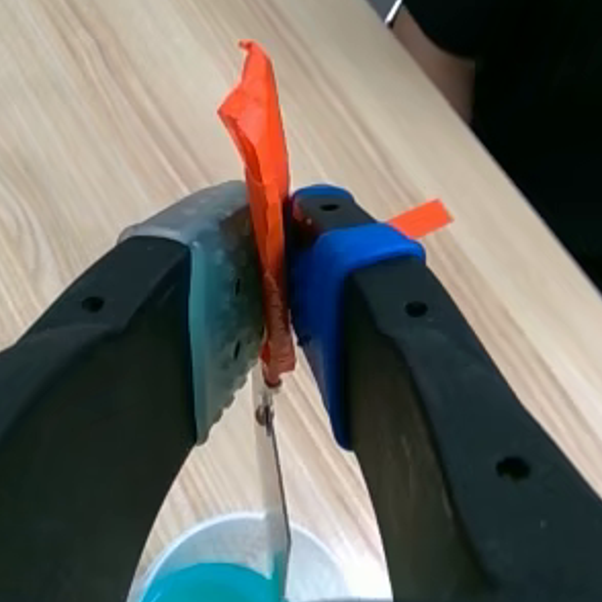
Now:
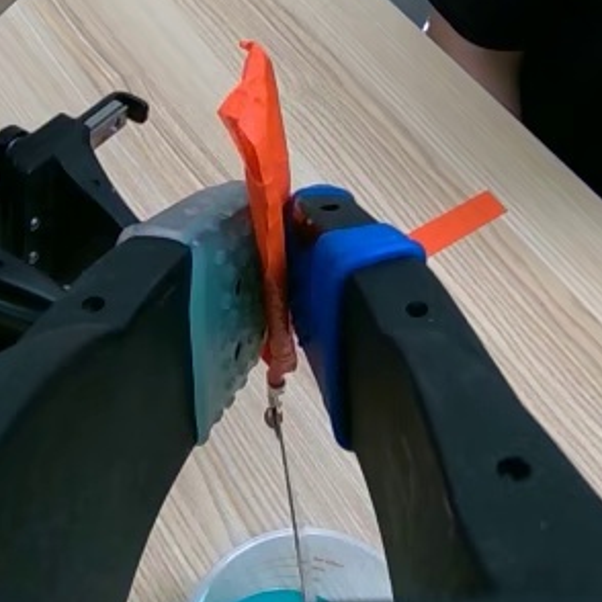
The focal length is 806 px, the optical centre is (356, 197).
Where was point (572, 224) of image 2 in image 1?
[510, 238]
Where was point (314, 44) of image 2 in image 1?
[287, 32]
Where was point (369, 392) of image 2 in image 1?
on the gripper
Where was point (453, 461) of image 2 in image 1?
on the gripper
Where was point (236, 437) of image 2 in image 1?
hidden
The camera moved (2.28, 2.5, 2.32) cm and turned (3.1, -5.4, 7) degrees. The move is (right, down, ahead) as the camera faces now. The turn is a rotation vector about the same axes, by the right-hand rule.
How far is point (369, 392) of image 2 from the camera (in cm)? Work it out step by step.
In image 1: it moves with the camera, so can't triangulate
Estimated depth: about 9.5 cm
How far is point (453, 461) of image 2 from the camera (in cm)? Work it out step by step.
In image 1: it moves with the camera, so can't triangulate
Estimated depth: about 6.7 cm
